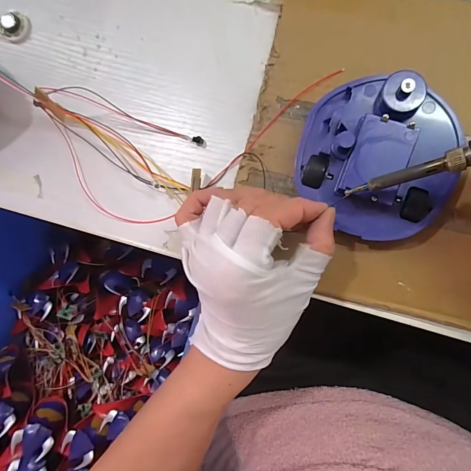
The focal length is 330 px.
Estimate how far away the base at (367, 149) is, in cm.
22.7
